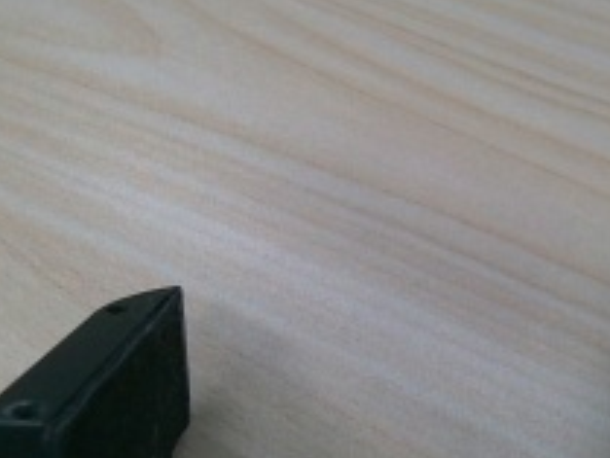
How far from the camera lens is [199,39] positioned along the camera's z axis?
0.153 meters

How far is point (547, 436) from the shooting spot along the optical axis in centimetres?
9.7

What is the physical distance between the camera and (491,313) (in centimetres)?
10.9

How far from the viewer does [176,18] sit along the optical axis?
0.157 m

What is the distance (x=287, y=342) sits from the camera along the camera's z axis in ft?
0.360

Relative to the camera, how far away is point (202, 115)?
14.0 cm

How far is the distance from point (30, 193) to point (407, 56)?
85 millimetres

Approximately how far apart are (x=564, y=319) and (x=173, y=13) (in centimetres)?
11.4

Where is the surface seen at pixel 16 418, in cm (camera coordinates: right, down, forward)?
(-2.6, 1.7, 5.8)

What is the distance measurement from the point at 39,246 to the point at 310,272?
2.04 inches

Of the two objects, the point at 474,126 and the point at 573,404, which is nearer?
the point at 573,404

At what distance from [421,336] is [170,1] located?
10.4 centimetres

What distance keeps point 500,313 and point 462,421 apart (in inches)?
0.83

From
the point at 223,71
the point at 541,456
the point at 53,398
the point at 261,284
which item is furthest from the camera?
the point at 223,71

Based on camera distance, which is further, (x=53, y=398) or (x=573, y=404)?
(x=573, y=404)

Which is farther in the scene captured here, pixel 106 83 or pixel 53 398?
pixel 106 83

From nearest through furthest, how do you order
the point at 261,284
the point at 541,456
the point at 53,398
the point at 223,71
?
the point at 53,398
the point at 541,456
the point at 261,284
the point at 223,71

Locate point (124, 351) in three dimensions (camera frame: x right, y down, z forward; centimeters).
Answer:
(-2.0, 1.4, 7.2)

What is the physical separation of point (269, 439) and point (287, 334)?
0.018 meters

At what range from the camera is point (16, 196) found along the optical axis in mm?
132

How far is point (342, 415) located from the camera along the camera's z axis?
0.102 meters

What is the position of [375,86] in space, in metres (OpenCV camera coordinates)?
(0.016, -0.031, 0.141)

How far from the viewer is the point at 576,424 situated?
0.097 m
